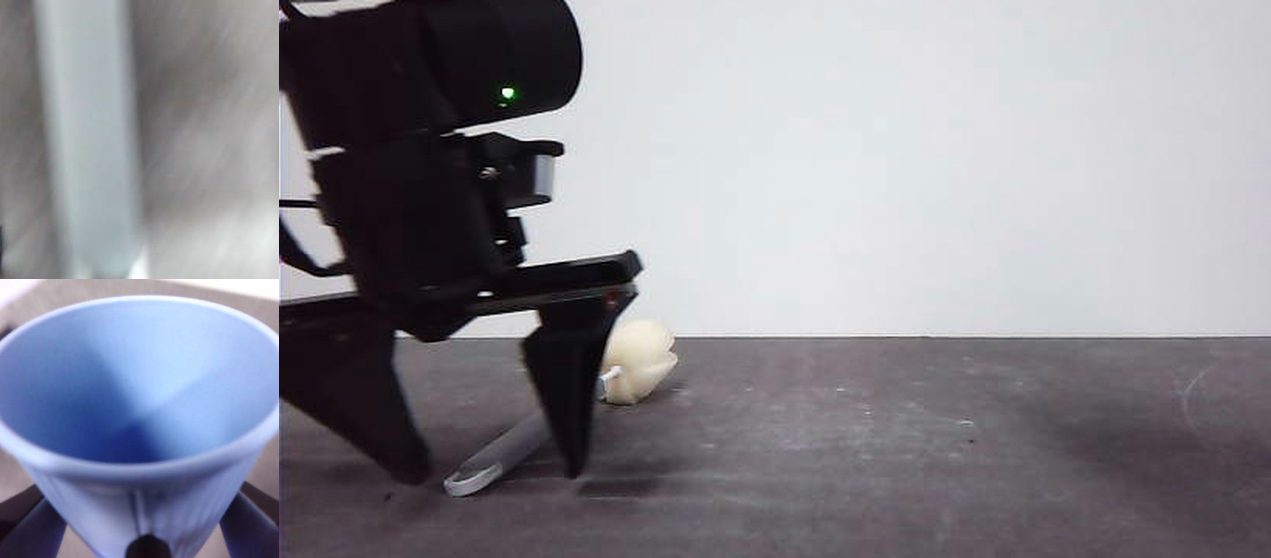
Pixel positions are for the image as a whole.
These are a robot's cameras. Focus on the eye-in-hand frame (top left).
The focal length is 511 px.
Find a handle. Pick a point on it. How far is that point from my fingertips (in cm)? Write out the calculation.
Where the fingertips would meet: pixel (155, 249), depth ~ 13.3 cm
Handle: pixel (85, 99), depth ~ 13.6 cm
Forward = object depth - fingertip depth = 13.6 - 13.3 = 0.3 cm
Right of the fingertips ~ -1.9 cm
Down from the fingertips ~ -3.9 cm
Distance = sqrt(forward**2 + right**2 + down**2) = sqrt(0.3**2 + (-1.9)**2 + (-3.9)**2) = 4.3 cm
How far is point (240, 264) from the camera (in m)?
0.143
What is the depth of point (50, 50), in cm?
13.5
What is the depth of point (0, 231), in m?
0.132
